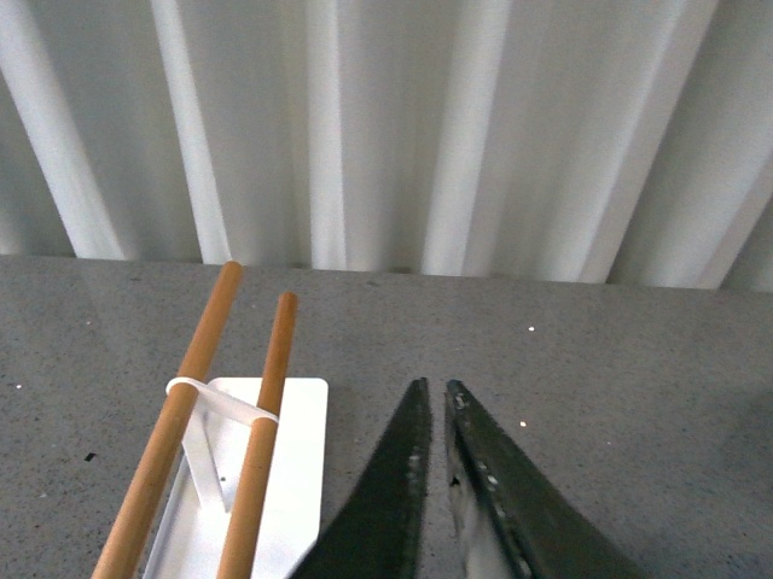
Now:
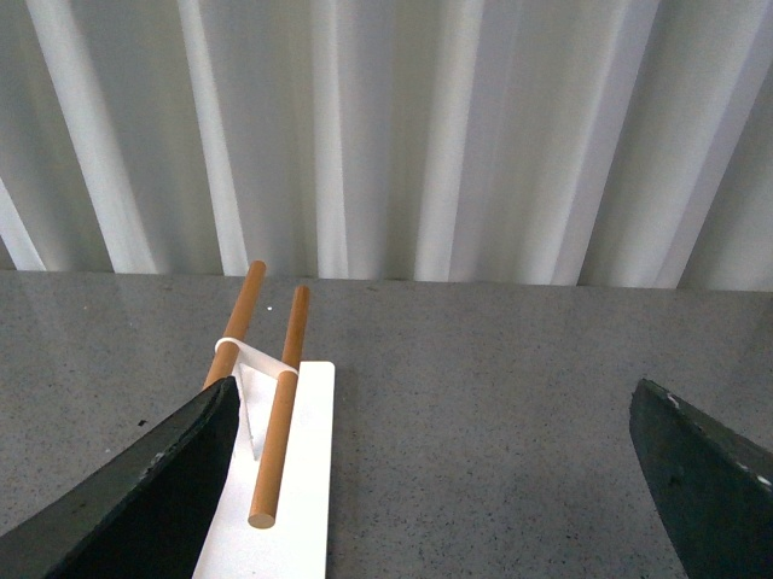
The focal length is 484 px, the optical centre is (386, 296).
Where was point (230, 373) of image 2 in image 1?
[183, 431]
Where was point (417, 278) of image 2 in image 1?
[425, 270]
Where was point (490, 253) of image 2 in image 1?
[510, 246]
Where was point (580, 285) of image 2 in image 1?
[610, 282]
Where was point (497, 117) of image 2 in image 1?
[529, 85]
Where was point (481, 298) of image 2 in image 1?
[498, 298]
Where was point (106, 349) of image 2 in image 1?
[56, 355]
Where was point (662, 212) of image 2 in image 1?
[715, 204]
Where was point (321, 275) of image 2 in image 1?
[315, 265]
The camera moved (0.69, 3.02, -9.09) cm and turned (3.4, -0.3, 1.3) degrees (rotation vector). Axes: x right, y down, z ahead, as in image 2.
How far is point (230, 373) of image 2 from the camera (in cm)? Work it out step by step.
Same point in image 1: (183, 431)
Lens distortion: small
Corrected for the turn = (183, 431) rotated by (-3.4, 0.3, -1.3) degrees = (186, 467)
Disparity in y = 467 - 373 = 94 px
Pixels from centre = 467 - 296 = 171 px
Depth = (focal length · move down - pixels from centre · move ahead) / disparity = (484 · 3.02 - 171 · (-9.09)) / 94 = (1461.68 - (-1554.39)) / 94 = 3016.07 / 94 = 32.1 cm
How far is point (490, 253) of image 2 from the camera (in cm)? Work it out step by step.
Same point in image 1: (510, 246)
Lens distortion: small
Corrected for the turn = (510, 246) rotated by (-3.4, 0.3, -1.3) degrees = (511, 272)
Disparity in x = 511 - 490 = 21 px
Pixels from centre = 511 - 386 = 125 px
Depth = (focal length · move right - pixels from centre · move ahead) / disparity = (484 · 0.69 - 125 · (-9.09)) / 21 = (333.96 - (-1136.25)) / 21 = 1470.21 / 21 = 70.0 cm
